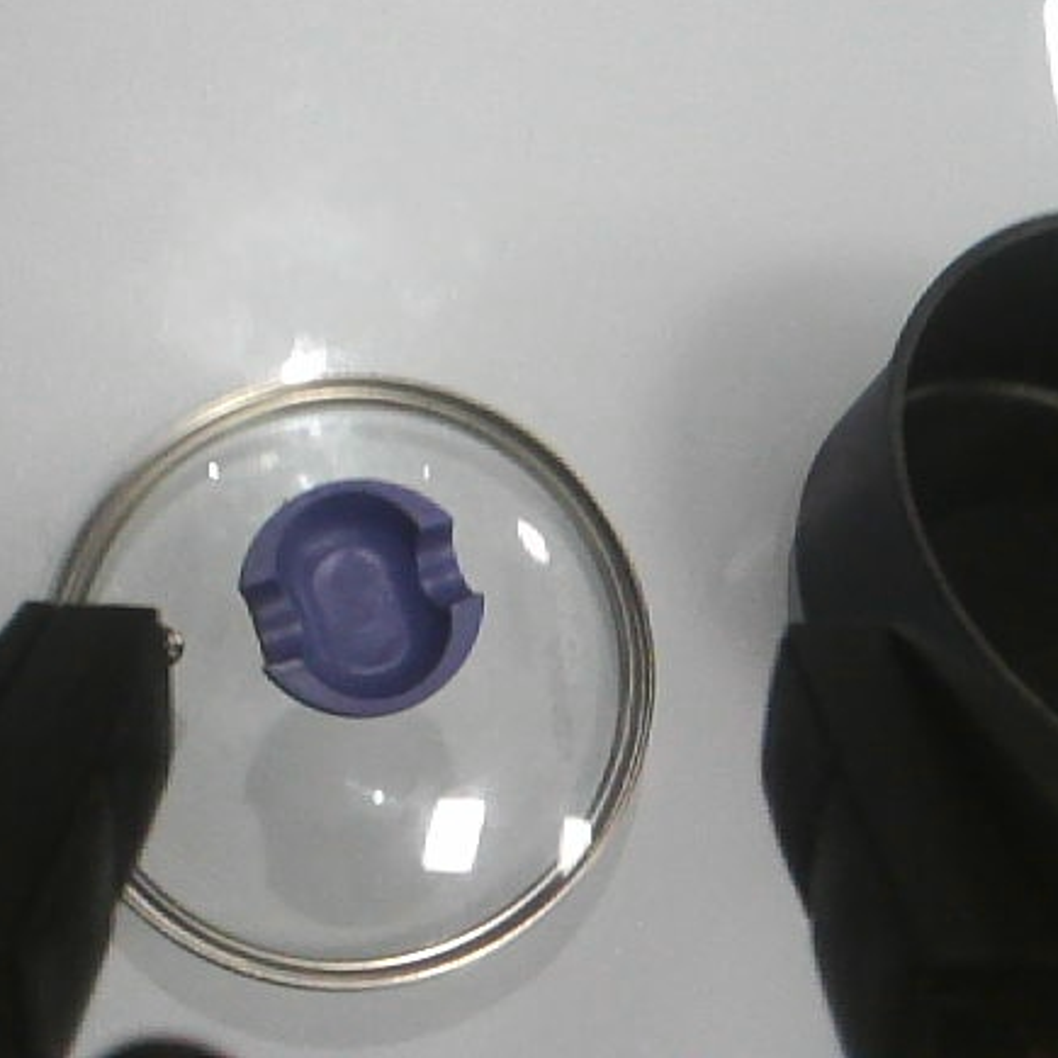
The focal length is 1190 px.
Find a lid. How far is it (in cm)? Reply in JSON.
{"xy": [400, 597], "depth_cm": 30.4}
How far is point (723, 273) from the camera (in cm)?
42.6
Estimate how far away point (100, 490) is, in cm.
35.8
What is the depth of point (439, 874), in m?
0.32
